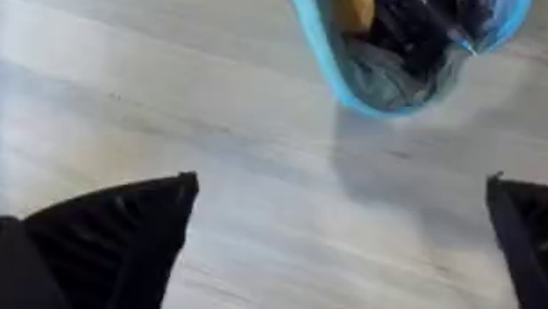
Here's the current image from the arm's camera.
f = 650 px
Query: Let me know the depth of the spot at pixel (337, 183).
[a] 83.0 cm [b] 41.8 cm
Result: b
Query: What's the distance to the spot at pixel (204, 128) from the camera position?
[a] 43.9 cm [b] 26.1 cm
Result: a
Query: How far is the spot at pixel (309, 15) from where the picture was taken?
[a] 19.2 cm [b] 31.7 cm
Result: b
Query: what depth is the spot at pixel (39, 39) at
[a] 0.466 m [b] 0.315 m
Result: a
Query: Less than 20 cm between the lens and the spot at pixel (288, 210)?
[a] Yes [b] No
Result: b
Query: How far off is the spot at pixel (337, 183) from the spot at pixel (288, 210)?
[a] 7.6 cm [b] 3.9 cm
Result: b
